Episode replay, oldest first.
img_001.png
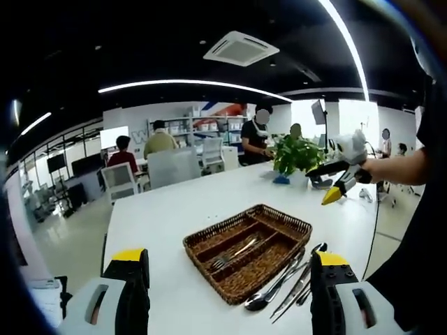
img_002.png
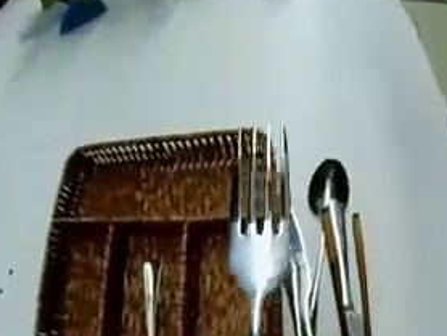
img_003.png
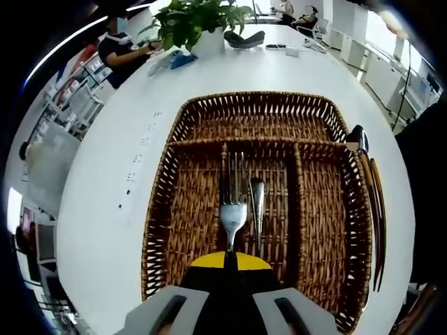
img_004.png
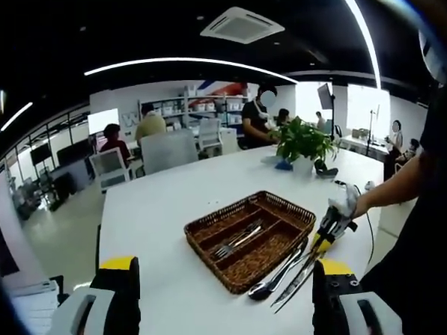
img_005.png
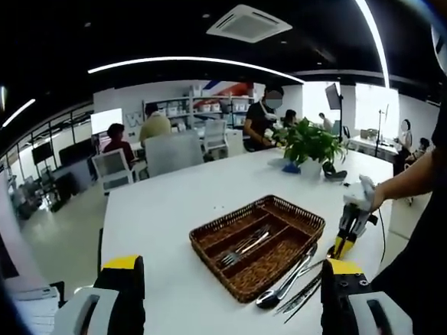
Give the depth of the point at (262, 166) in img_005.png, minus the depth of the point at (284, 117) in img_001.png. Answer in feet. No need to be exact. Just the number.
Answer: -14
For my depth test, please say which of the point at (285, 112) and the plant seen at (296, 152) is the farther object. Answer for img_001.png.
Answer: point at (285, 112)
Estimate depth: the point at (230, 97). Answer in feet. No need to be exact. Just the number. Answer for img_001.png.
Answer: 16
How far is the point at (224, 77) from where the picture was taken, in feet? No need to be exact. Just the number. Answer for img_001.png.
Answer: 11
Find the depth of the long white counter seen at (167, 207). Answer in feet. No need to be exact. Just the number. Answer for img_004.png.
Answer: 2
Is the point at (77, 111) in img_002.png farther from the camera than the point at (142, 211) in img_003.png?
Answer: Yep.
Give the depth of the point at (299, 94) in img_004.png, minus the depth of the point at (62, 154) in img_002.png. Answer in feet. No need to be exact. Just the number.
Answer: 14
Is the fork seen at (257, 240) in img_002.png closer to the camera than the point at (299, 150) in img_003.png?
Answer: Yep.
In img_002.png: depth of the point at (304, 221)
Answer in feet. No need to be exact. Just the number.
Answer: 1
